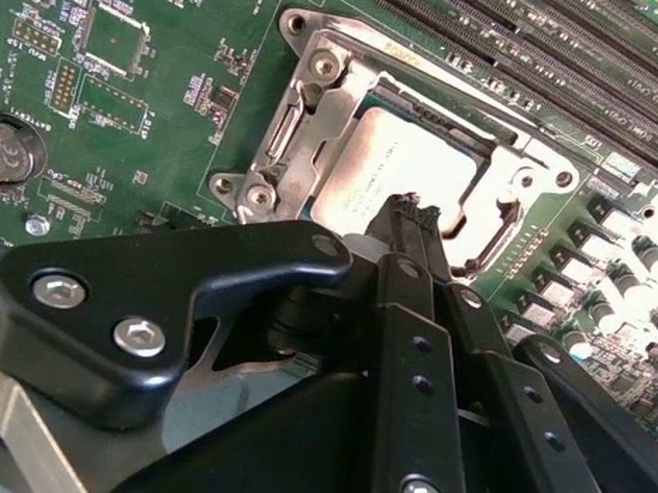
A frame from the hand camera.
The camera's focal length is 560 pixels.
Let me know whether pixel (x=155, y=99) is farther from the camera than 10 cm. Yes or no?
Yes
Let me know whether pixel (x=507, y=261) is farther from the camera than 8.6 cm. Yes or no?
Yes
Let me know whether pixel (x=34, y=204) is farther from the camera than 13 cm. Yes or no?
Yes
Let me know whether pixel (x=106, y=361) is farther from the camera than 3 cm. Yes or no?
Yes
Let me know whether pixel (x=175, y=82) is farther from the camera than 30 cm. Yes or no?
No
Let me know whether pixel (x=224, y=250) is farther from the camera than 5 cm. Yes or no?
Yes
